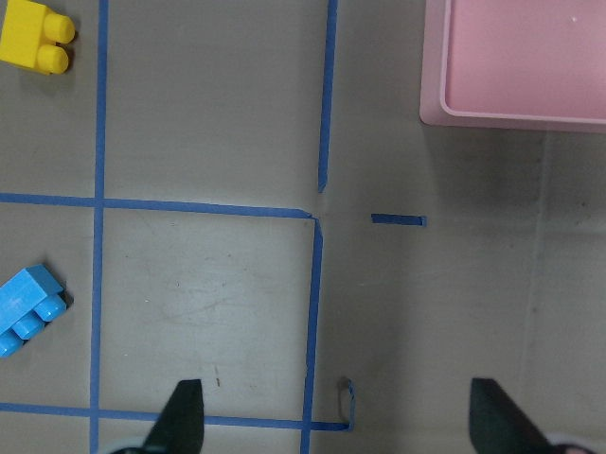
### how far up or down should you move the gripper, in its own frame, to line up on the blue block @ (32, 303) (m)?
down 0.052m

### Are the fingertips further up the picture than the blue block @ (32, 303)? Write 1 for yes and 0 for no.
0

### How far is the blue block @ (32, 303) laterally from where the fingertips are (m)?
left 0.297m

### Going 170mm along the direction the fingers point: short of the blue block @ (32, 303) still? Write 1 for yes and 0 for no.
1

